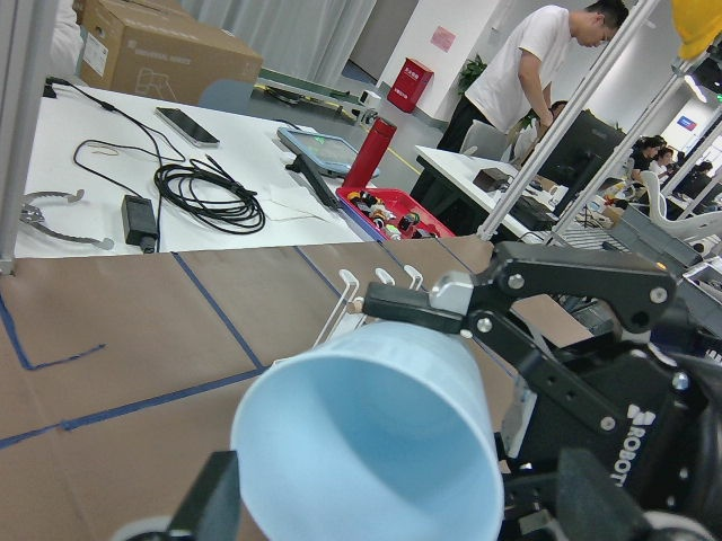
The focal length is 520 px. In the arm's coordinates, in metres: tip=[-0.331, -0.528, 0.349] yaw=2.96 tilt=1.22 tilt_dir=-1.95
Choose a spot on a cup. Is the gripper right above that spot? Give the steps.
Cup: pixel (362, 436)
Spot straight below the gripper: (404, 460)
Gap right in the picture ≈ 0.003 m
Gap up in the picture ≈ 0.038 m
Picture right, in the arm's axes = (cos(yaw), sin(yaw)) = (cos(2.96), sin(2.96)) = (-0.984, 0.181)
Picture up, in the arm's axes = (-sin(yaw), cos(yaw)) = (-0.181, -0.984)
Move = gap right × picture right + gap up × picture up = 0.003 × (-0.984, 0.181) + 0.038 × (-0.181, -0.984) = (-0.010, -0.037) m
New position = tip + move = (-0.331, -0.528) + (-0.010, -0.037) = (-0.341, -0.565) m
Length of the move = √((-0.010)² + (-0.037)²) = 0.038 m
Lined up (within 0.02 m)? 0.038 ≥ 0.02, so no
